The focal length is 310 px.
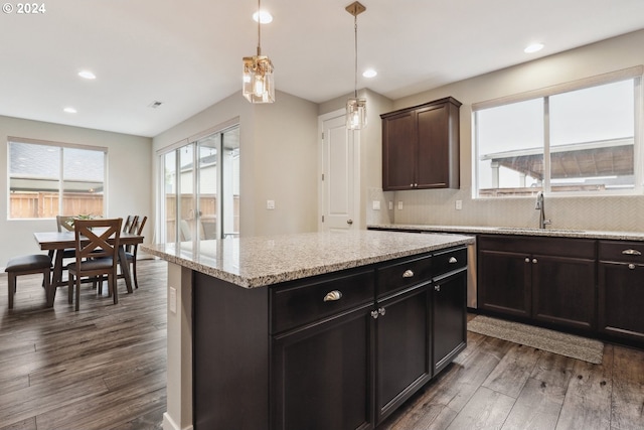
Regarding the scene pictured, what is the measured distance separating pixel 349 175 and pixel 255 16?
224 cm

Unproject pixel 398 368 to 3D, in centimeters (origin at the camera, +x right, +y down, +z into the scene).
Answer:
(41, 81, 166)

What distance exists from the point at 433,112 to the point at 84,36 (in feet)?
12.3

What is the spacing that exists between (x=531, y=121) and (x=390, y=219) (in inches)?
81.2

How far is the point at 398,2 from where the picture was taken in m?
2.46

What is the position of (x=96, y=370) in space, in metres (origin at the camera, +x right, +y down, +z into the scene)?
(-1.57, 1.08, 2.18)

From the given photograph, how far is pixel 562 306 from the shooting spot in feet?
9.13

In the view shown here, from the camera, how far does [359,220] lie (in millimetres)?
4207

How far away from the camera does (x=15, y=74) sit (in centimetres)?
377

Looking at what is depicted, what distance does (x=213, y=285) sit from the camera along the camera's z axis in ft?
4.50

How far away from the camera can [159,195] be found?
6852mm

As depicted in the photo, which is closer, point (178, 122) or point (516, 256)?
point (516, 256)

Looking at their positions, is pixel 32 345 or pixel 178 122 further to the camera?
pixel 178 122

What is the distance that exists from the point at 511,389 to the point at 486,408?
1.06 feet

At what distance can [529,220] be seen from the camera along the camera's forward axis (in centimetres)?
344

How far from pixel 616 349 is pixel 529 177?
1.82m

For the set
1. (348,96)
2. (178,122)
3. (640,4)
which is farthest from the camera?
(178,122)

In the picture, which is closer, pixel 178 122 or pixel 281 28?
pixel 281 28

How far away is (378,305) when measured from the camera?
1.50 metres

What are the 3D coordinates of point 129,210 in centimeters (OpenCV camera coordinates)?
(-418, -9, 679)

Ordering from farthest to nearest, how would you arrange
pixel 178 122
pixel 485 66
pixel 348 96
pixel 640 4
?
1. pixel 178 122
2. pixel 348 96
3. pixel 485 66
4. pixel 640 4

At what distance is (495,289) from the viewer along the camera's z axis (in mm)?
3156

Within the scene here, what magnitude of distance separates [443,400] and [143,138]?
7.49 m
